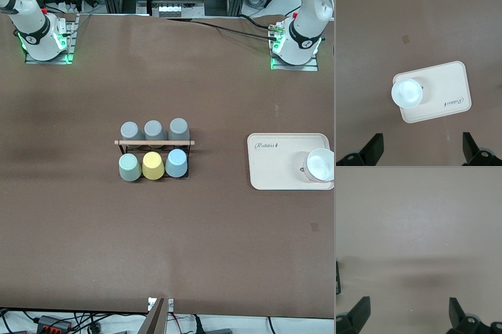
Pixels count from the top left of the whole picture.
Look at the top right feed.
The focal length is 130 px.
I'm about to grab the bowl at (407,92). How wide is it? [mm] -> 120 millimetres
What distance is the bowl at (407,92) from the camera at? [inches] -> 21.9 inches
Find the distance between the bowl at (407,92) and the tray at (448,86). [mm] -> 174 millimetres
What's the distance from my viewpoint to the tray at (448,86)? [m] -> 0.570 metres
